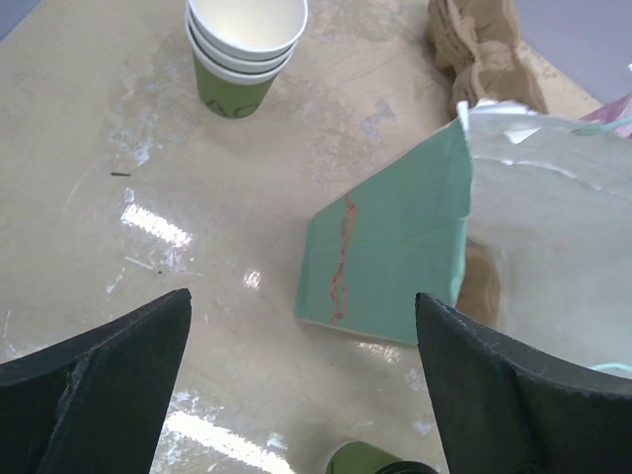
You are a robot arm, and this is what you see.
1. how about the spot at (601, 361), is it farther than 500 mm from the camera
(Y/N)
N
2. Estimate how far from the lens the spot at (551, 193) is.
About 282 mm from the camera.
3. What's the range from the camera to the spot at (439, 252)?
It's roughly 175 mm from the lens.
4. Tell me how far into the scene the spot at (395, 153) sits, measured from the camera.
466 mm.
5. Would the spot at (427, 434) be farther from the viewpoint than the spot at (431, 111)? (Y/N)
N
6. How far away from the viewer does the spot at (50, 434) sit?
It's roughly 72 mm from the lens.
7. Please compute the straight-line distance between the spot at (551, 193) and the spot at (427, 434).
286 mm or so.
8. Using depth, how far is the spot at (395, 153) from the spot at (431, 111)?
Best guess: 85 mm.
